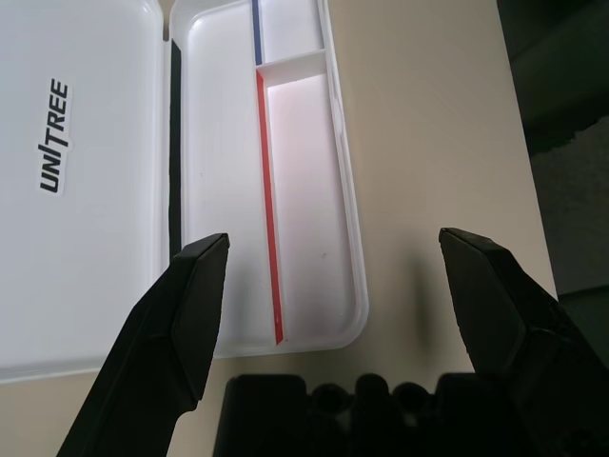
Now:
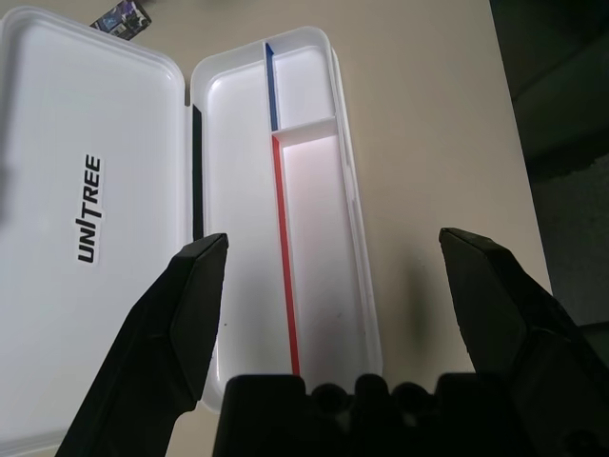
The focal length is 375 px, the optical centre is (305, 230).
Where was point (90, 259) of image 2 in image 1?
[54, 189]
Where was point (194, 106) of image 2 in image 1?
[173, 41]
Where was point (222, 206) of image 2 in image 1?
[201, 146]
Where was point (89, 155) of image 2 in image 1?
[56, 80]
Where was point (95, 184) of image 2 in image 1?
[61, 110]
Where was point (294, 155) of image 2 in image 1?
[279, 97]
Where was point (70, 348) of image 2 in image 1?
[30, 281]
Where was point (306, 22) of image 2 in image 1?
out of view
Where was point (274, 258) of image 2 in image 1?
[256, 199]
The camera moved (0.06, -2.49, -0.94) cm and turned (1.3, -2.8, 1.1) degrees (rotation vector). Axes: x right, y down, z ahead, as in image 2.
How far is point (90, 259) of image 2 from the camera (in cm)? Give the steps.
Match in image 1: (54, 189)
Lens distortion: small
Corrected for the turn = (54, 189) rotated by (-1.3, 2.8, -1.1) degrees = (80, 203)
Parallax in y = 203 - 259 = -56 px
Pixels from centre = 203 - 230 = -27 px
Depth = (focal length * move down - pixels from centre * move ahead) / parallax = (375 * (-2.49) - (-27) * (-0.94)) / (-56) = (-933.75 - 25.38) / (-56) = -959.13 / (-56) = 17.1 cm
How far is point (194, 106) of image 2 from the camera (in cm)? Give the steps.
Match in image 1: (173, 41)
Lens distortion: small
Corrected for the turn = (173, 41) rotated by (-1.3, 2.8, -1.1) degrees = (191, 57)
Parallax in y = 57 - 106 = -49 px
Pixels from centre = 57 - 230 = -173 px
Depth = (focal length * move down - pixels from centre * move ahead) / parallax = (375 * (-2.49) - (-173) * (-0.94)) / (-49) = (-933.75 - 162.62) / (-49) = -1096.37 / (-49) = 22.4 cm
